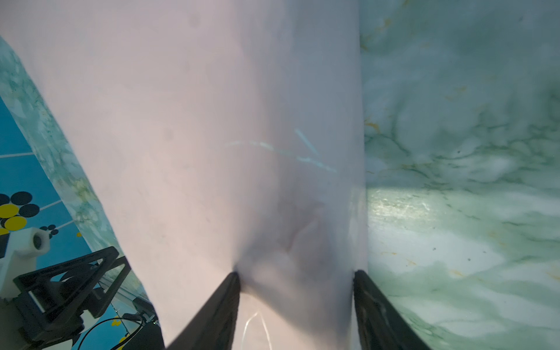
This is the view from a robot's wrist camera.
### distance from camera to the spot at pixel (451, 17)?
approximately 8.4cm

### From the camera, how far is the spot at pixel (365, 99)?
approximately 10.9cm

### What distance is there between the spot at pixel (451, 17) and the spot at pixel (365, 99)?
approximately 4.5cm

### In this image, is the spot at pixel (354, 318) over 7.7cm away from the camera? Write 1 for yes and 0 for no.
1

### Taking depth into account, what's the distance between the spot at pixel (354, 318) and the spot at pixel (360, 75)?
approximately 11.8cm

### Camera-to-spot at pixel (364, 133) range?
approximately 11.6cm

